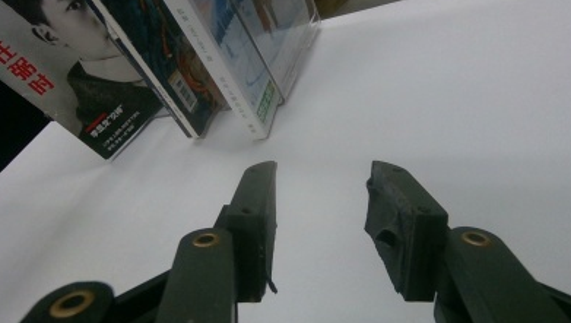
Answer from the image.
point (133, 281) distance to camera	25 centimeters
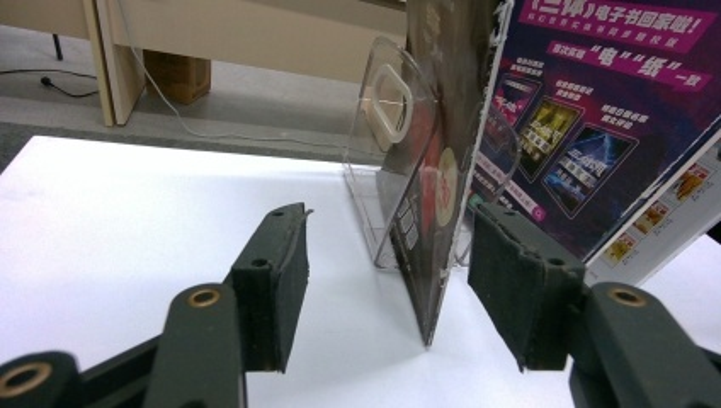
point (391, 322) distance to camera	27 centimeters
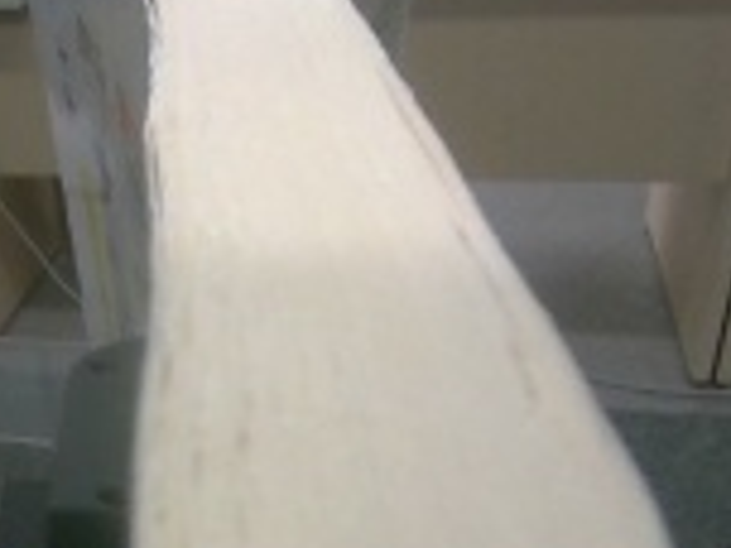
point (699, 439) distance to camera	155 centimeters
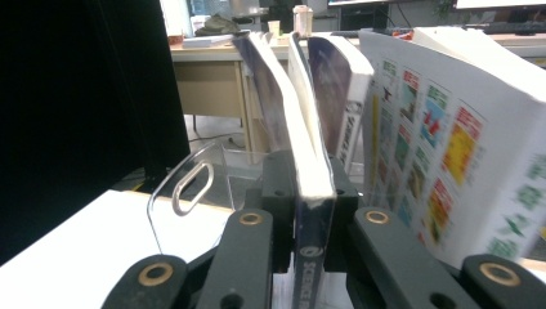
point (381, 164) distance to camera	24 centimeters
